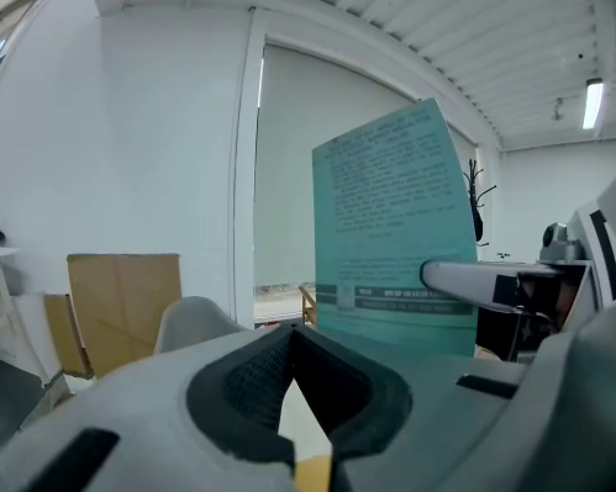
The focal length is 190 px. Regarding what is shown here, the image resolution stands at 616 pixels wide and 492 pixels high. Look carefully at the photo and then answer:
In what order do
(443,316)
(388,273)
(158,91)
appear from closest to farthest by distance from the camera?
(443,316)
(388,273)
(158,91)

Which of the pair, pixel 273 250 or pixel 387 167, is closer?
pixel 387 167

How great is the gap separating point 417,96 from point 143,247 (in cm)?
261.9

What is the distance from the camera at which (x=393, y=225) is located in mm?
174

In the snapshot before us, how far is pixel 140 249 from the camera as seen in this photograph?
2.226 ft

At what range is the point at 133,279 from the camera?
25.35 inches

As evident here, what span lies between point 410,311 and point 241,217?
2.716 ft

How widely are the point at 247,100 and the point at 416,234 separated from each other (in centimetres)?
107.1

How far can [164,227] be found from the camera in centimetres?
72.3

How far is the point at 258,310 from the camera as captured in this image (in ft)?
4.15

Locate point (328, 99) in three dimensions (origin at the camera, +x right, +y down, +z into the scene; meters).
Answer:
(0.179, -1.100, 1.173)

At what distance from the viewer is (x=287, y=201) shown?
1.13 m

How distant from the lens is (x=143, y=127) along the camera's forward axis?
2.002ft

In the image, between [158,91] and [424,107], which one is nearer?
[424,107]

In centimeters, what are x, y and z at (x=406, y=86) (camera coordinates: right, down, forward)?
(100.4, -153.0, 137.2)

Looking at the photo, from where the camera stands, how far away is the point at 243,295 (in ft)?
2.91

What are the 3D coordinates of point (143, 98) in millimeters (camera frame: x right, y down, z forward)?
(-827, -760, 575)

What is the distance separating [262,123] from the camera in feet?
3.31

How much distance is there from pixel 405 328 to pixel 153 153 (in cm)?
109.3

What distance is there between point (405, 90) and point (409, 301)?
222.9 cm

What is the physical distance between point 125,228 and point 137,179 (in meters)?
0.24

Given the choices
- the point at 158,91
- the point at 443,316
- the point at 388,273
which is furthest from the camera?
the point at 158,91

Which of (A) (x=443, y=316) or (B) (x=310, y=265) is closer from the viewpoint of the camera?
(A) (x=443, y=316)
